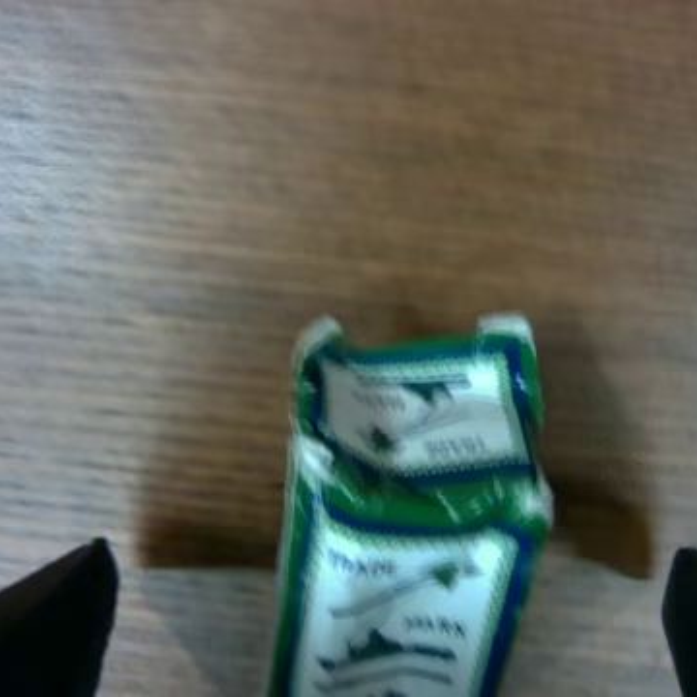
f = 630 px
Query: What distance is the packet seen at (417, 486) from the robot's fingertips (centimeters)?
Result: 2.5 cm
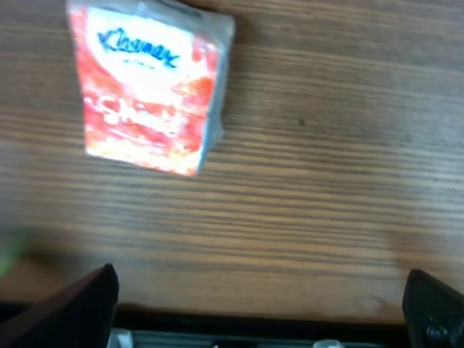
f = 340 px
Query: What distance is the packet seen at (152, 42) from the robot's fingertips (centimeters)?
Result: 8.7 cm
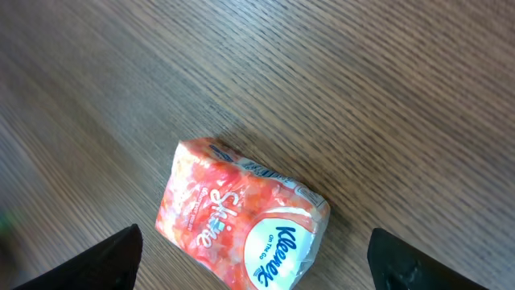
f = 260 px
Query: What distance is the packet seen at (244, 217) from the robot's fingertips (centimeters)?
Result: 2.0 cm
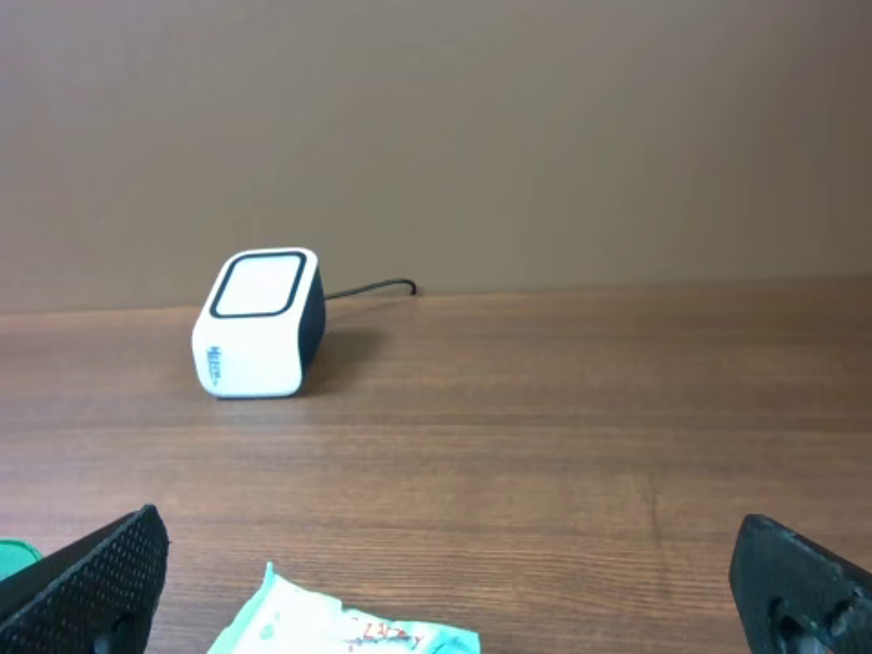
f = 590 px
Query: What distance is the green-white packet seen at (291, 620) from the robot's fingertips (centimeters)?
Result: 20.0 cm
